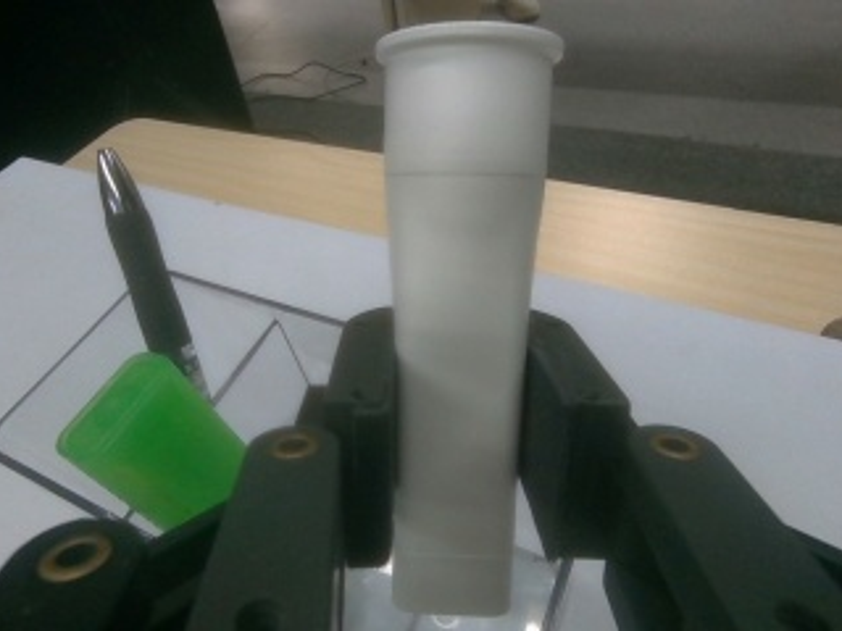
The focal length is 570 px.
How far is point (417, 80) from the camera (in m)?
0.075
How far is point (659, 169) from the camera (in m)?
1.391
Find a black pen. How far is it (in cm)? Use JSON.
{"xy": [146, 272], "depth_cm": 14.9}
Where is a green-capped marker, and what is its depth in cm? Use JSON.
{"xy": [153, 437], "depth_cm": 10.6}
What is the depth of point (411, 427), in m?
0.085
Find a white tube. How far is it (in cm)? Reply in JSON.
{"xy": [469, 264], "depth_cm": 7.8}
